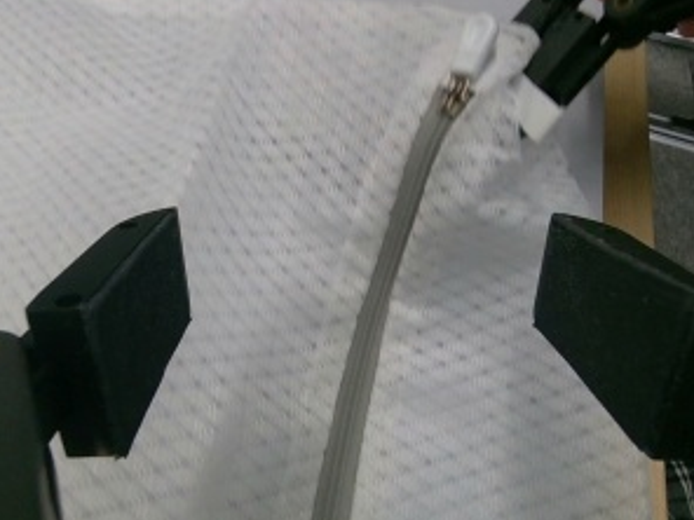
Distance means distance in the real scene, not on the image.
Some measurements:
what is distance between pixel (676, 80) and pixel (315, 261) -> 153.1 centimeters
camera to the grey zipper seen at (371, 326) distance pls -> 17.1 centimeters
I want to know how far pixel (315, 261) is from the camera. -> 17.1 centimeters
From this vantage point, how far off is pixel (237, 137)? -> 17.7 centimeters
